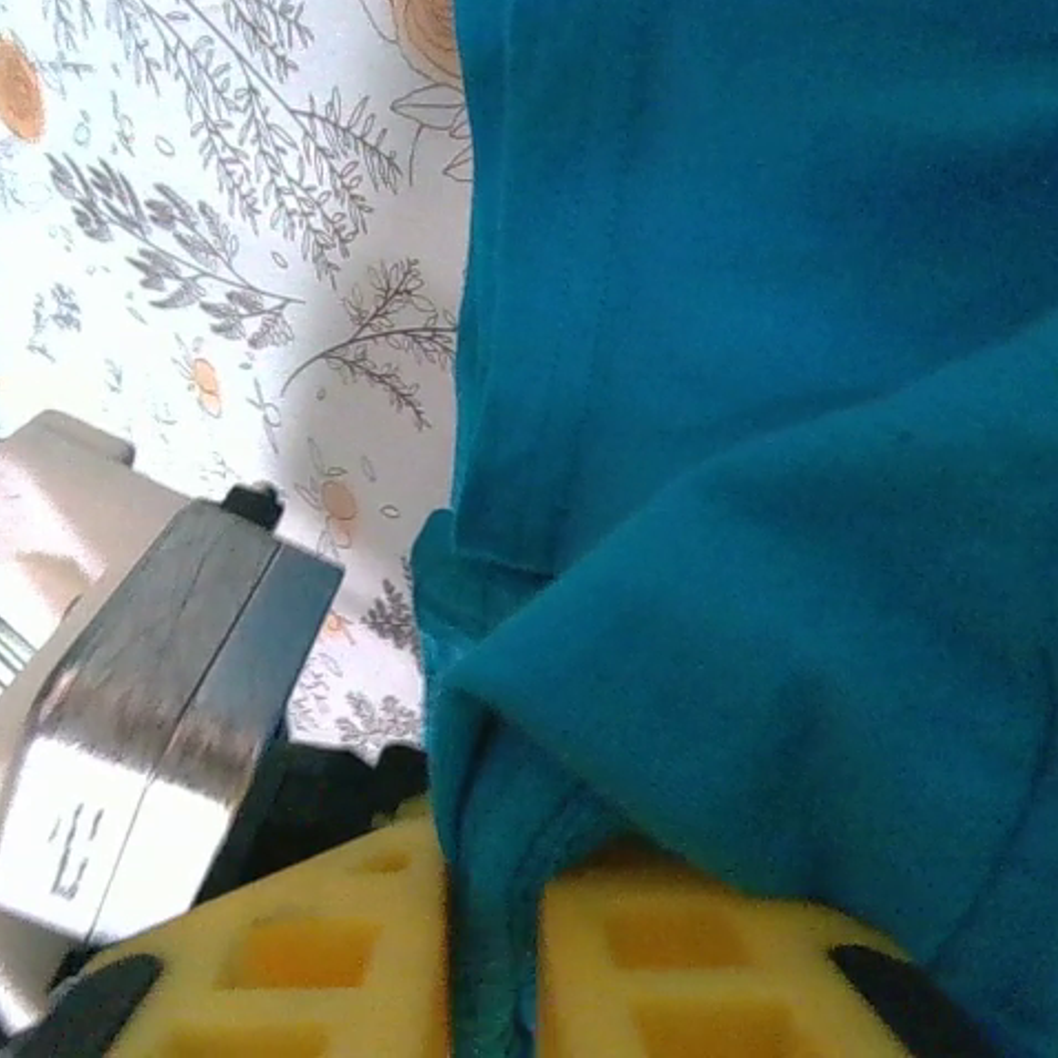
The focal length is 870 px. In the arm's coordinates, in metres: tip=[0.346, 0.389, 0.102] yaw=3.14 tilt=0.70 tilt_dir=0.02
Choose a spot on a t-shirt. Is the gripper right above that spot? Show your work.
T-shirt: pixel (828, 328)
Spot straight below the gripper: (797, 559)
Gap right in the image ~ 0.004 m
Gap up in the image ~ 0.044 m
Image right, in the arm's axes = (cos(yaw), sin(yaw)) = (cos(3.14), sin(3.14)) = (-1.000, 0.002)
Image up, in the arm's axes = (-sin(yaw), cos(yaw)) = (-0.002, -1.000)
Move = gap right * image right + gap up * image up = 0.004 * (-1.000, 0.002) + 0.044 * (-0.002, -1.000) = (-0.004, -0.044) m
Goal = tip + move = (0.346, 0.389) + (-0.004, -0.044) = (0.342, 0.345) m
Distance to move = sqrt((-0.004)**2 + (-0.044)**2) = 0.044 m
Lined up (within 0.02 m)? 0.044 >= 0.02, so no
